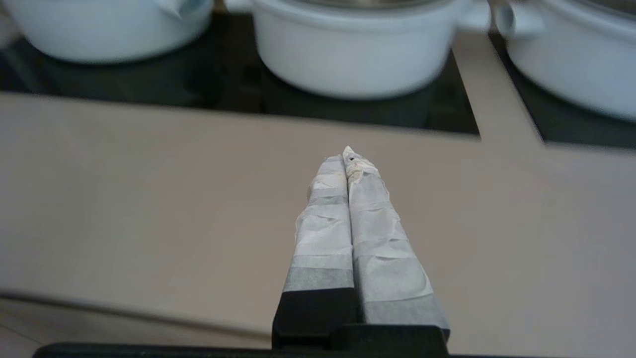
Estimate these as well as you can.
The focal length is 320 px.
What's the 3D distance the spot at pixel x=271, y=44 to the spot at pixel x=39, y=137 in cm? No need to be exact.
I'd say 32 cm.

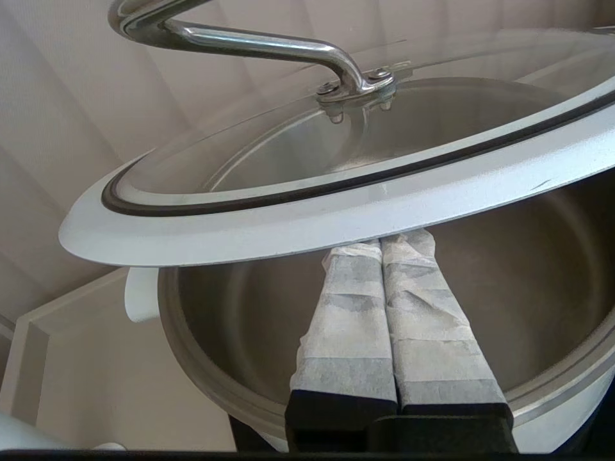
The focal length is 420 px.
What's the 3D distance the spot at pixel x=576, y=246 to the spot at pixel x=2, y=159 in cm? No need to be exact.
I'd say 50 cm.

